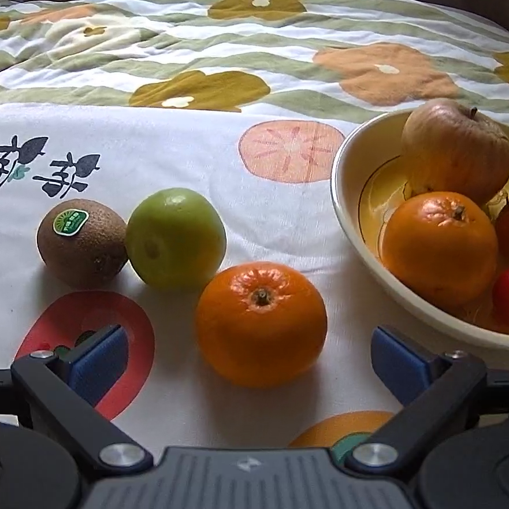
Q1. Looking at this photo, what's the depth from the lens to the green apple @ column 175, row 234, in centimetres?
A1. 20.4 cm

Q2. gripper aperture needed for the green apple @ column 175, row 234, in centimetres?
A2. 5.1 cm

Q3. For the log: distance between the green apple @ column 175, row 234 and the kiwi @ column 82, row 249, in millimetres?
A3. 53 mm

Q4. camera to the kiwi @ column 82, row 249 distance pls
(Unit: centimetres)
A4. 21.3 cm

